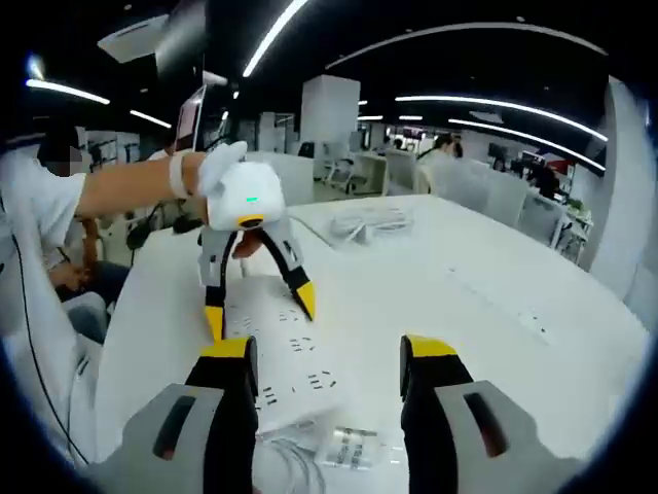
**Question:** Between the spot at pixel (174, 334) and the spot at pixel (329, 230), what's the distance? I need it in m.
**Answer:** Approximately 0.399 meters

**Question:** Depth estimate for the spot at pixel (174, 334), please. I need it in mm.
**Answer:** Approximately 207 millimeters

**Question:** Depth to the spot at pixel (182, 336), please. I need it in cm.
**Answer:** Approximately 20.9 centimeters

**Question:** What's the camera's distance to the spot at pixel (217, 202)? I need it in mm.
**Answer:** Approximately 175 millimeters

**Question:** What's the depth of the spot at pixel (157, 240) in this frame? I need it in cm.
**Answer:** Approximately 43.7 centimeters

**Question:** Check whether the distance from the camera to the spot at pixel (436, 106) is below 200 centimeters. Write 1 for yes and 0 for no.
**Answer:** 0

